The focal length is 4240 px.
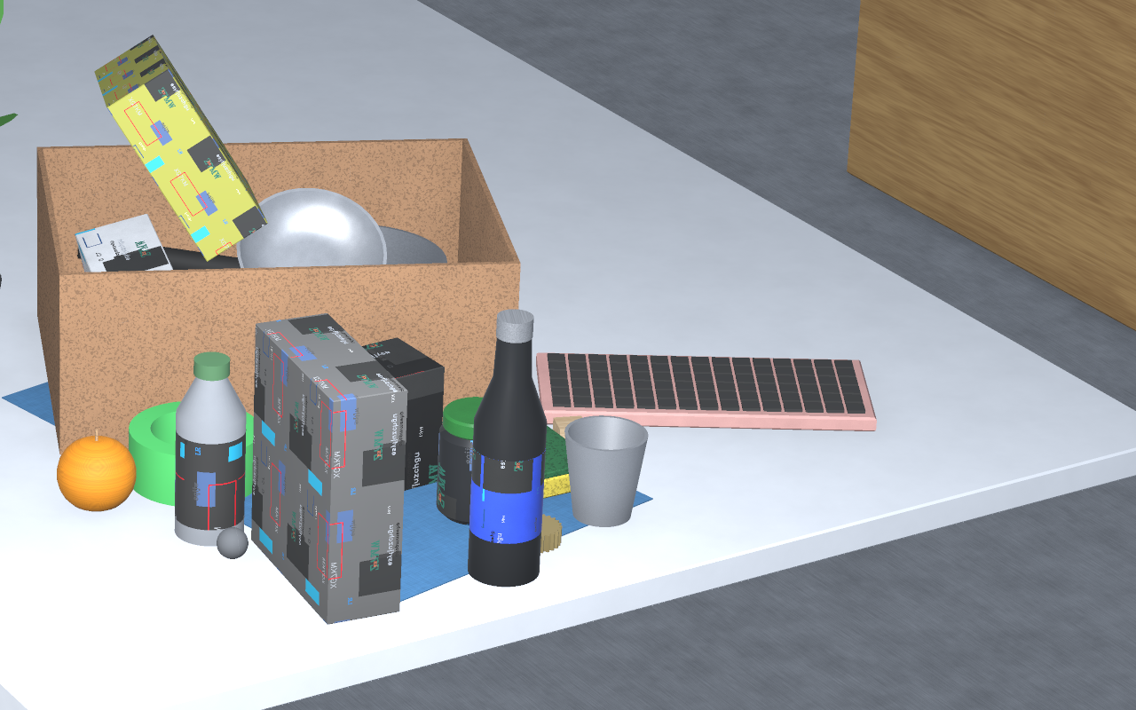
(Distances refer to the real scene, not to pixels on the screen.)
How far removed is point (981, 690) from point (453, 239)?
1065mm

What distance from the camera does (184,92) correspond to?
3.684 metres

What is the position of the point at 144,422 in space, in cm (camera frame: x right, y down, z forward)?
(-36.5, 5.8, 364.7)

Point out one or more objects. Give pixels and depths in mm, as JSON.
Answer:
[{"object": "keyboard", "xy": [707, 390], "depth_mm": 3845}]

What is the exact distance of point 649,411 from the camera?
12.477 feet

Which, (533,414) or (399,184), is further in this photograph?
(399,184)

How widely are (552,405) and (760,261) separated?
17.31 inches

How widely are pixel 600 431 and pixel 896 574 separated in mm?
1430

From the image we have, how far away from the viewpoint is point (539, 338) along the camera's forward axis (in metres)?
3.973

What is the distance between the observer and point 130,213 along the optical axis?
3.930 meters

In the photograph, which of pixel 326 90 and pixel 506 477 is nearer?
pixel 506 477

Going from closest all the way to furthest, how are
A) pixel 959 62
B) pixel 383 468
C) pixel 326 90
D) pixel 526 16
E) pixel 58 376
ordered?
pixel 383 468 → pixel 58 376 → pixel 326 90 → pixel 959 62 → pixel 526 16

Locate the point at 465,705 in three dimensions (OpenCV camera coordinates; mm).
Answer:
(-113, 385, 4667)

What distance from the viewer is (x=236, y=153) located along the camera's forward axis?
392.4 centimetres

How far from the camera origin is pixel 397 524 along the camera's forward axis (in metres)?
3.419

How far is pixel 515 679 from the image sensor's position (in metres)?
4.727

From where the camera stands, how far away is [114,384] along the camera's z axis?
3.675m

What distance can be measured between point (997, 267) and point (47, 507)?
2.522 metres
